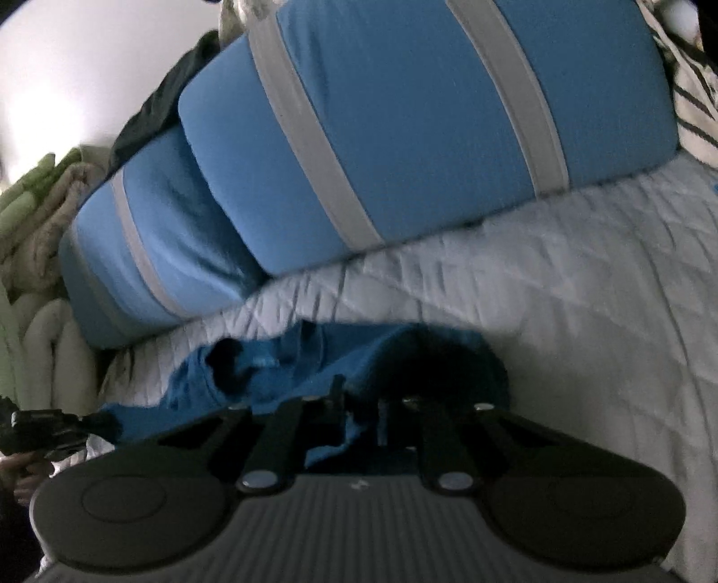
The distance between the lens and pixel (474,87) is 243 mm.
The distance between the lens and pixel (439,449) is 67 mm.
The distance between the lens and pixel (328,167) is 336 mm.
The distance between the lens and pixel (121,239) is 496 mm.
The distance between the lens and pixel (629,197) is 228 mm.
